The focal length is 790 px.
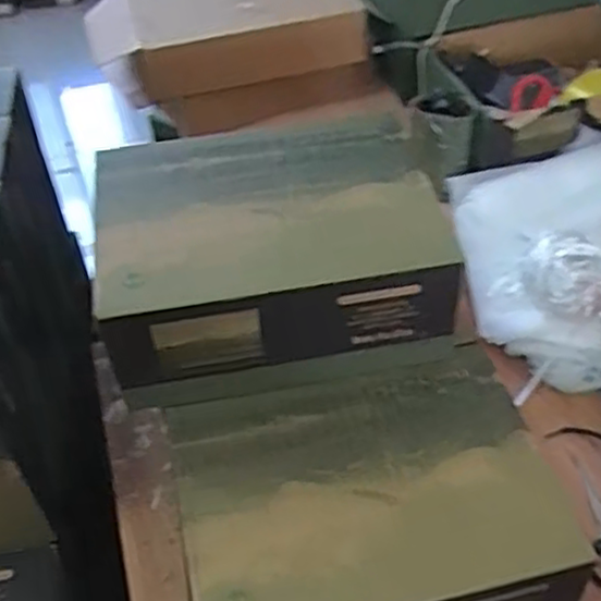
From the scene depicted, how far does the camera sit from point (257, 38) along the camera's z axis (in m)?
1.247

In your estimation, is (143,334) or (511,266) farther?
(511,266)

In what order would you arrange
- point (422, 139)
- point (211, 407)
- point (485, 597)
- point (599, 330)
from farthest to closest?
point (422, 139) → point (599, 330) → point (211, 407) → point (485, 597)

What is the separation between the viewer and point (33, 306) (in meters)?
0.826

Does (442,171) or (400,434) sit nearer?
(400,434)

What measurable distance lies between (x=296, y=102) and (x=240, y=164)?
0.573 metres

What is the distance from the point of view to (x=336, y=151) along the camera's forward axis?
32.97 inches

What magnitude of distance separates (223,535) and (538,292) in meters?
0.494

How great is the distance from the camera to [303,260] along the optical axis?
70.6 centimetres

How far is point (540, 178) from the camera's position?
43.87 inches

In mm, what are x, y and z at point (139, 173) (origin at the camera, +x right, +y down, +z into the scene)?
(-166, -130, 829)

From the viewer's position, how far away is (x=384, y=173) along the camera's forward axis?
79.1cm

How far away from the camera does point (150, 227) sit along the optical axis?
2.486 ft

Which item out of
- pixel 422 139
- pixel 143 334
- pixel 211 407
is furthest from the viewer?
pixel 422 139

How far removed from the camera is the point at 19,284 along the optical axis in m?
0.790

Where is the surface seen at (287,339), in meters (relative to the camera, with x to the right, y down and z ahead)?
(-0.011, 0.036, 0.728)

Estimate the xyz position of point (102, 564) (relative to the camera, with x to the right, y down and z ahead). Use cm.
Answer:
(-25.4, 34.0, 100.0)

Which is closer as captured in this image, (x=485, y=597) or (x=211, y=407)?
(x=485, y=597)

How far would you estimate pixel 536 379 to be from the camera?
922 mm

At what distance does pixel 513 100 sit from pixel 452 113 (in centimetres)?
14.4

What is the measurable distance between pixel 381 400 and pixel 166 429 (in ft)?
0.942

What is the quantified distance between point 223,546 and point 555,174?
0.738m

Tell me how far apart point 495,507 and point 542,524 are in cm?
4.0
